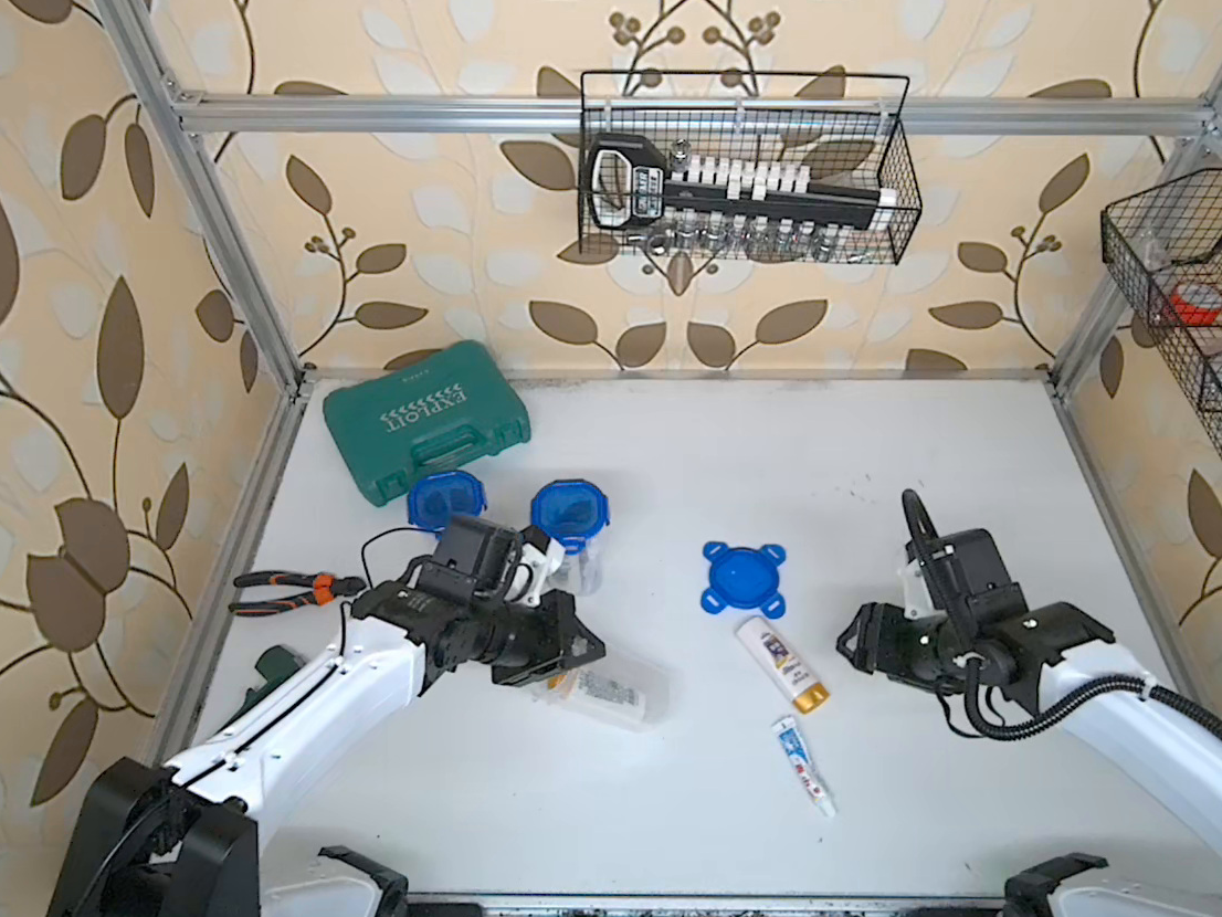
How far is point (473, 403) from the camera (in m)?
1.146
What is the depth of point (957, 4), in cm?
86.1
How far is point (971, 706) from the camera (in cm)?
58.8
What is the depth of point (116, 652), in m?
0.875
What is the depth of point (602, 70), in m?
0.906
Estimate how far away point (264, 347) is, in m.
1.220
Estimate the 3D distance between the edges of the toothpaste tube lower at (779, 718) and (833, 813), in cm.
10.6
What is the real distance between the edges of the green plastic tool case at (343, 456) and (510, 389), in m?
0.248
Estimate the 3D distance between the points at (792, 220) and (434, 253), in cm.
50.3
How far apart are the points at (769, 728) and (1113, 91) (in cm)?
82.3
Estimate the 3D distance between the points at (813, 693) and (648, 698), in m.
0.184
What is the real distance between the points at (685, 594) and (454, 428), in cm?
39.4
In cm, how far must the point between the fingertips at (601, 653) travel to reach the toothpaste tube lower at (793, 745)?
23.7
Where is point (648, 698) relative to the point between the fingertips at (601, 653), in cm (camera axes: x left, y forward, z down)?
-4.9, 6.9, 6.7
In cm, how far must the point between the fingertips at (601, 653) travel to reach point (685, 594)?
19.5
